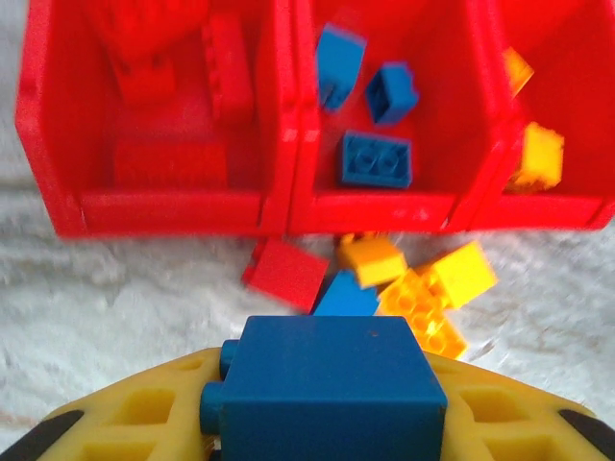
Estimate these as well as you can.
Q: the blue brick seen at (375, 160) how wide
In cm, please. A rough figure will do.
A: 3
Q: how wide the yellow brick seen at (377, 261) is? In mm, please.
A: 41
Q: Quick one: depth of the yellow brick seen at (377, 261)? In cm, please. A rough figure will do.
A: 23
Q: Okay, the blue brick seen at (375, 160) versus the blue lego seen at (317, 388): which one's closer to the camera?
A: blue lego
